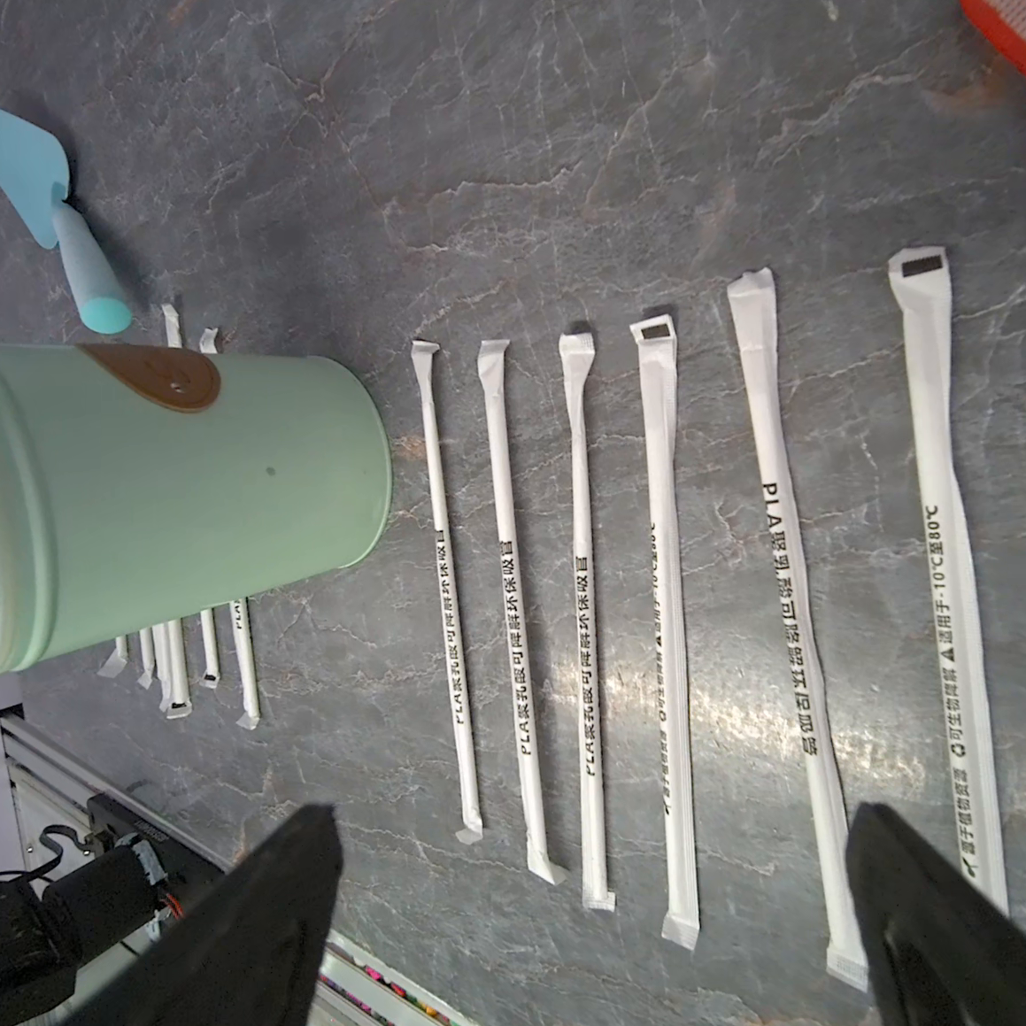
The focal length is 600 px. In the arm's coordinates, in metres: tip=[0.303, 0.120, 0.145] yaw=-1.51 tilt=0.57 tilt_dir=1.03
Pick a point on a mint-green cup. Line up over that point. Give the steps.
Mint-green cup: at (60, 511)
Going straight down, the gripper lands at: (768, 605)
Error right in the picture ≈ -0.188 m
Error up in the picture ≈ 0.035 m
Picture right, in the arm's axes = (cos(yaw), sin(yaw)) = (cos(-1.51), sin(-1.51)) = (0.061, -0.998)
Picture up, in the arm's axes = (-sin(yaw), cos(yaw)) = (0.998, 0.061)
Move = error right · picture right + error up · picture up = -0.188 · (0.061, -0.998) + 0.035 · (0.998, 0.061) = (0.023, 0.190) m
Goal = tip + move = (0.303, 0.120) + (0.023, 0.190) = (0.326, 0.310) m
Length of the move = √(0.023² + 0.190²) = 0.191 m
Lined up to begin with (within 0.02 m)? 0.191 ≥ 0.02, so no
